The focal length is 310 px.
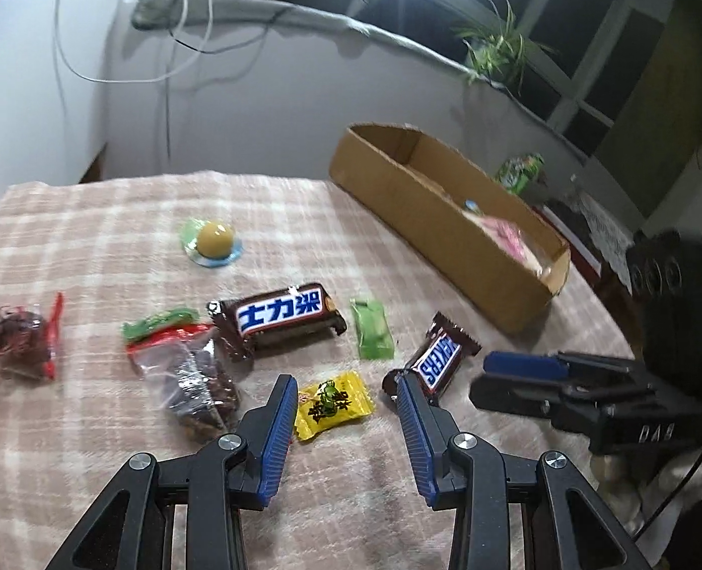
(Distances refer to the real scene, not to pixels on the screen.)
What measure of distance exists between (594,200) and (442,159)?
1.142m

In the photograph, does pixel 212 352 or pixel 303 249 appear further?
pixel 303 249

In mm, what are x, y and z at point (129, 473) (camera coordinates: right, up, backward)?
(-58, -48, -53)

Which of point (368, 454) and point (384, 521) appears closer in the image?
point (384, 521)

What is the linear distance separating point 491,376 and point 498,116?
867mm

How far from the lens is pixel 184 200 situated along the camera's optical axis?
0.222 meters

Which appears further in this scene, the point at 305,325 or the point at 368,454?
the point at 305,325

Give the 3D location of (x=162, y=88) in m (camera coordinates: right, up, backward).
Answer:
(-0.369, 0.398, -0.436)

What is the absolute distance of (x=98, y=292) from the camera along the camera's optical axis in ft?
0.475

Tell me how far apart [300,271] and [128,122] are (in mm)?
591

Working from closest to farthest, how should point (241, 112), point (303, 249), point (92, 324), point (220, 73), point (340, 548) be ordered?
point (340, 548)
point (92, 324)
point (303, 249)
point (220, 73)
point (241, 112)

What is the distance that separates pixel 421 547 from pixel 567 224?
118.8 cm

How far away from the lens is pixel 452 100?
657 millimetres

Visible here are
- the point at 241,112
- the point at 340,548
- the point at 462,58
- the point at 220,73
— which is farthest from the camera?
the point at 462,58

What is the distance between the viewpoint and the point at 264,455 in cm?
7.1

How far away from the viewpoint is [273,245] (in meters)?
0.223

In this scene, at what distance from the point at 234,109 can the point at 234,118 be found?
0.023 meters

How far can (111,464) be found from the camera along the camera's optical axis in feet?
0.299

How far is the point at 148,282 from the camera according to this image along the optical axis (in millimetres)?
165

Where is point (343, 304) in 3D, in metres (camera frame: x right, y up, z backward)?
(-0.005, -0.013, -0.209)

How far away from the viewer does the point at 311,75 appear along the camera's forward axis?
532mm

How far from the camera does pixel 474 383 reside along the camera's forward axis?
138 millimetres

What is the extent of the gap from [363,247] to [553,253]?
0.248 m
